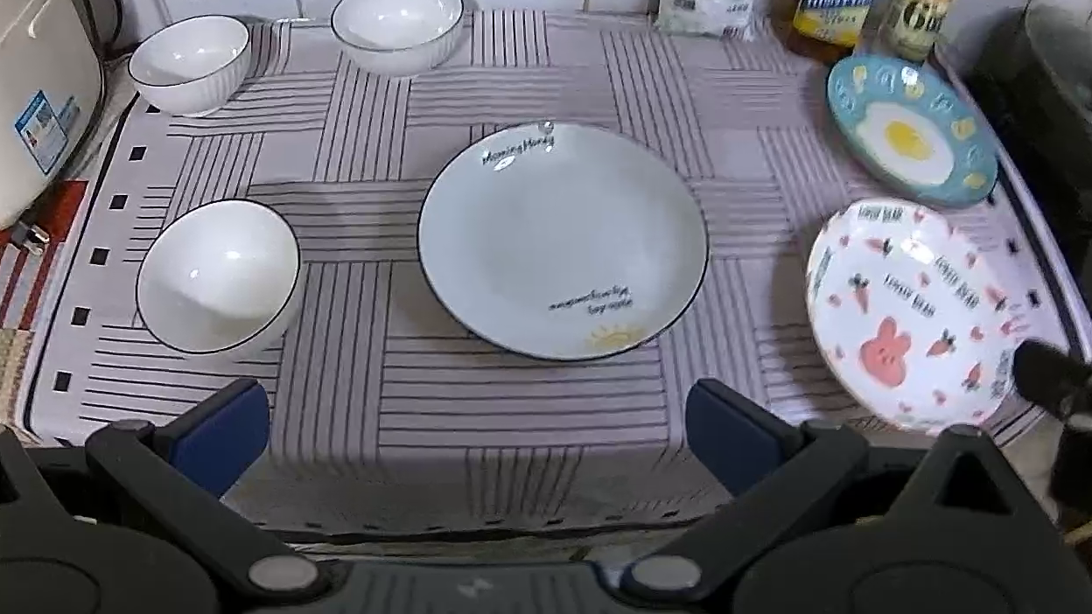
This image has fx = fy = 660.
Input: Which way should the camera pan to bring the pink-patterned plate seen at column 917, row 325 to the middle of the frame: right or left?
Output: right
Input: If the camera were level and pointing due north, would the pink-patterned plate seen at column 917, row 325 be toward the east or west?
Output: east
